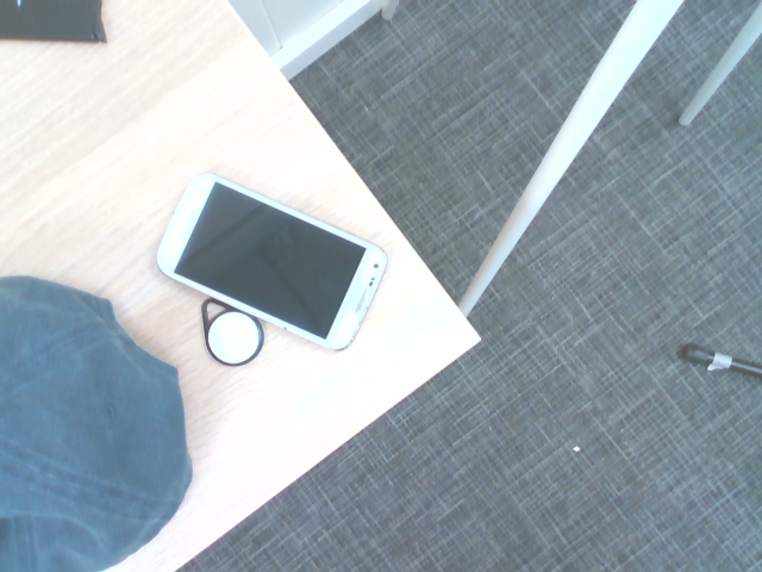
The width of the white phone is 67 mm.
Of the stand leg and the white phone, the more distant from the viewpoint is the stand leg.
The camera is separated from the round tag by 433 mm.
